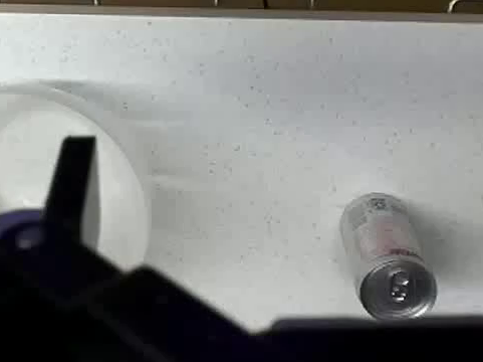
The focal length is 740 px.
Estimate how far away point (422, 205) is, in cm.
61.3
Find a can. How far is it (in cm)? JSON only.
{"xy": [390, 270], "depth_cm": 52.4}
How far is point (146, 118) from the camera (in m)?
0.615
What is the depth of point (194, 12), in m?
0.597
